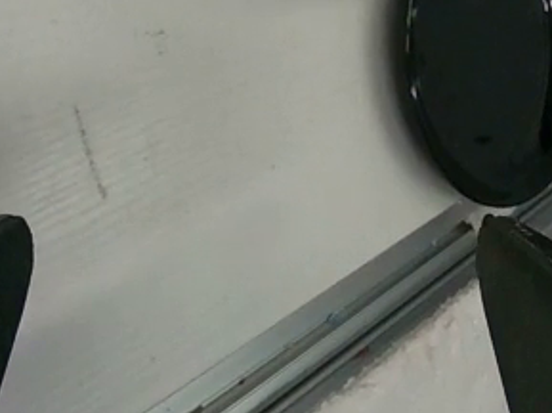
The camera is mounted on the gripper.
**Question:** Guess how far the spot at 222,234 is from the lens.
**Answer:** 263 millimetres, roughly.

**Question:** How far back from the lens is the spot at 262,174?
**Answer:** It's roughly 272 millimetres from the lens.

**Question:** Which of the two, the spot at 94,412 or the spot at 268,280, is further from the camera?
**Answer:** The spot at 268,280 is further away.

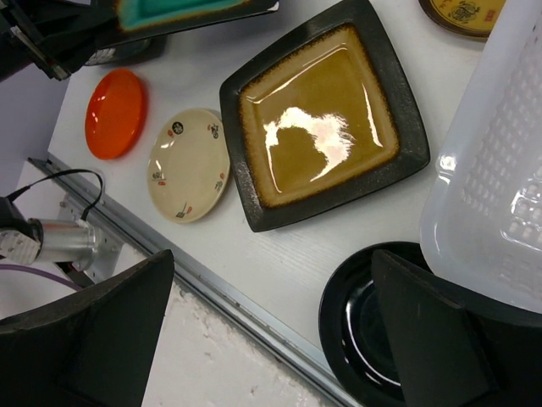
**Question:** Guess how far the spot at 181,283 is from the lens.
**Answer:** 431 millimetres, roughly.

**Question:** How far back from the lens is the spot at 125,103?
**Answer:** It's roughly 531 millimetres from the lens.

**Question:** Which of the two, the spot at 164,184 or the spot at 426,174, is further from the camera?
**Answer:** The spot at 164,184 is further away.

